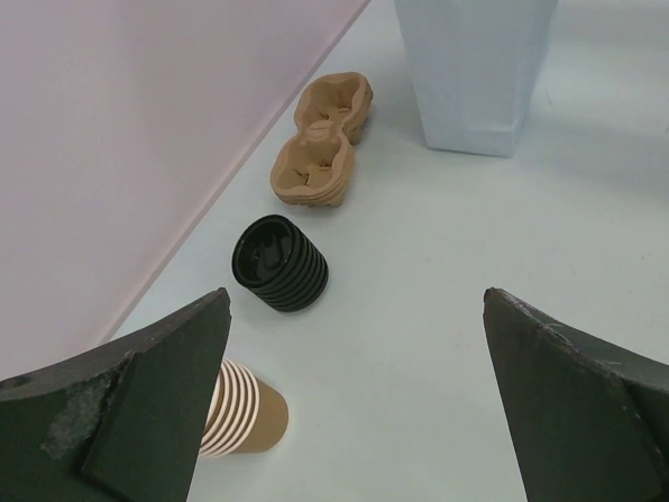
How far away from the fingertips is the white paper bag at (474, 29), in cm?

34.9

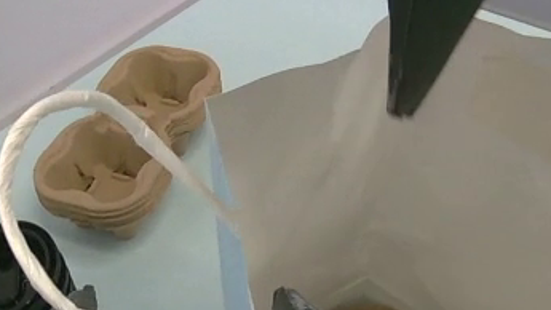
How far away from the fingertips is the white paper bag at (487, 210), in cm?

23.2

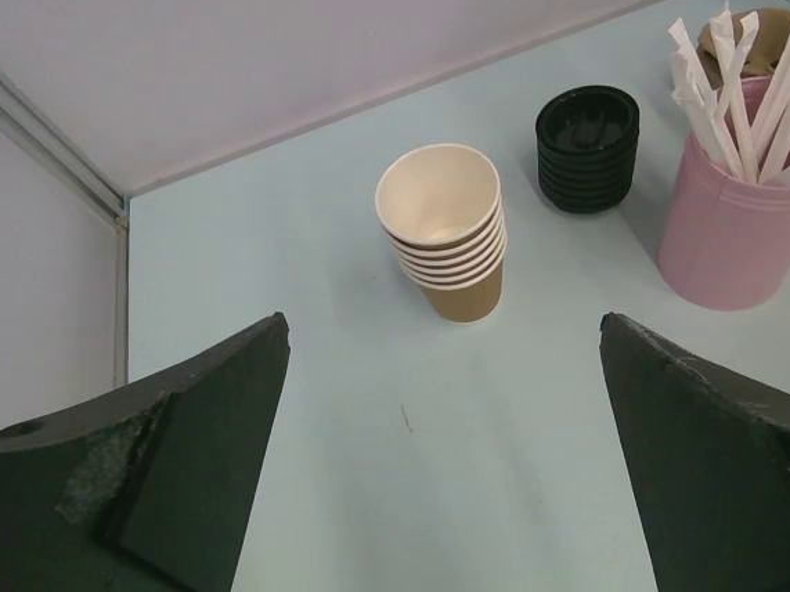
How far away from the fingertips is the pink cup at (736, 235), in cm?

30.1

